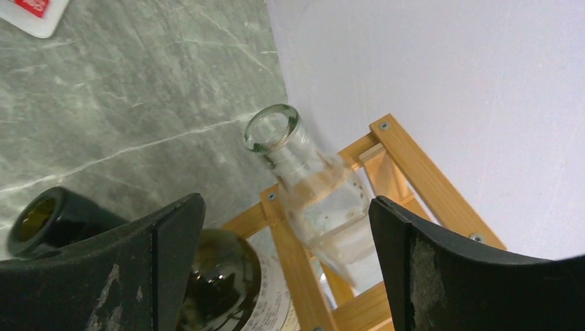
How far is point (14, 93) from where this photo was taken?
0.163 metres

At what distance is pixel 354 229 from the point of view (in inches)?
7.51

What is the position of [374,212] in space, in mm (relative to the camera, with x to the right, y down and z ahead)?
(36, 22, 138)

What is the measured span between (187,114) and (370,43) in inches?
7.75

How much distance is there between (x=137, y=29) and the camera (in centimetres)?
21.5

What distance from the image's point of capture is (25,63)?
16.6cm

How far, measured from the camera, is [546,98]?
10.39 inches

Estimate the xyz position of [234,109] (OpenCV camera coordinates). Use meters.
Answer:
(-0.065, -0.056, 0.309)

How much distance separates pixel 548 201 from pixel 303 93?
295 mm

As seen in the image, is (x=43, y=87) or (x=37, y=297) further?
(x=43, y=87)

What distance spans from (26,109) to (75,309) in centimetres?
16.1

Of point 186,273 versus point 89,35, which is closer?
point 186,273

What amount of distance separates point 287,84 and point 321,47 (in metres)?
0.066

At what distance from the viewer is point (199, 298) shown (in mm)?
174

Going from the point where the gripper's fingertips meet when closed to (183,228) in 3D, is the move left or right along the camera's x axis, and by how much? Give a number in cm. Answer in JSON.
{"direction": "left", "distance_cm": 4.2}

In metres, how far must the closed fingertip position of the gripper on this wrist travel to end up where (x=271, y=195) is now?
0.093

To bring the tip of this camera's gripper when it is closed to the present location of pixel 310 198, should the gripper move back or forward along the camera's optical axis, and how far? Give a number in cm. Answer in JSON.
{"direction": "forward", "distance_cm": 2.2}

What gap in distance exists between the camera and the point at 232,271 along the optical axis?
184 mm

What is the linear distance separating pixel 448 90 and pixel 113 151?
30.3 centimetres

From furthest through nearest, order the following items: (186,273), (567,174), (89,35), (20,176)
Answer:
(567,174) → (89,35) → (20,176) → (186,273)

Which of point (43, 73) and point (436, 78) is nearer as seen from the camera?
point (43, 73)

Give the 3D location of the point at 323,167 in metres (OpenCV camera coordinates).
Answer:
(0.015, 0.002, 0.171)

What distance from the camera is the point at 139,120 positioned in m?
0.225

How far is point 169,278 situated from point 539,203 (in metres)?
0.368

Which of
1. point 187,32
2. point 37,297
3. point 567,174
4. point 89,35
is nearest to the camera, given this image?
point 37,297

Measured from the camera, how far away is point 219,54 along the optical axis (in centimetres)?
28.2

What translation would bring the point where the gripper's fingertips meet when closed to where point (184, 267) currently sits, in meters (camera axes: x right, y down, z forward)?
(-0.042, 0.024, -0.025)
